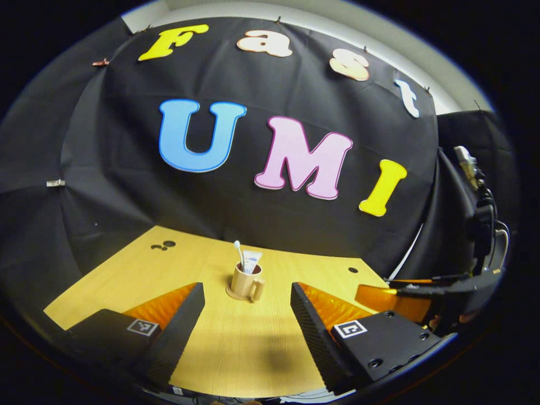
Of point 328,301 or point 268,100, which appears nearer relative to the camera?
point 328,301

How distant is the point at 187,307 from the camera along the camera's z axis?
95 mm

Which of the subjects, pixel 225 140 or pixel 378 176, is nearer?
pixel 225 140

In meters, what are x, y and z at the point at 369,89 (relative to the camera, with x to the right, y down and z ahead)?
(0.477, -0.579, 0.570)

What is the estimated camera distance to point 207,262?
592 millimetres

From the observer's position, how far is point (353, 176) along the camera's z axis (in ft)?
2.33

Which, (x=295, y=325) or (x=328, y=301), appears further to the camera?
(x=295, y=325)

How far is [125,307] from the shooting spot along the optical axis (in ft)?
0.82

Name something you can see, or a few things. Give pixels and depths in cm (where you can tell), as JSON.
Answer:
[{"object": "round coaster", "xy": [231, 294], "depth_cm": 45.6}, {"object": "desktop", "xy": [239, 349]}, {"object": "toothpaste", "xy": [251, 261], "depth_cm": 46.0}]

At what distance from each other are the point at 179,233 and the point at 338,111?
93.4 centimetres

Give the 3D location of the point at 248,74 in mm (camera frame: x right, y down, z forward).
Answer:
(-61, -560, 525)

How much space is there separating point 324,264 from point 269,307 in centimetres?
44.1

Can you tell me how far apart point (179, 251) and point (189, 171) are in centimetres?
35.5

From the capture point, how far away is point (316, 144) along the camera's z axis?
653mm

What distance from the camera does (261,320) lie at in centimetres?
37.4

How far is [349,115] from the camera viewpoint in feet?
2.04

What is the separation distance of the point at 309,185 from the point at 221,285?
52.6 cm

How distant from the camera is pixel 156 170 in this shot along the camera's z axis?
0.62 metres
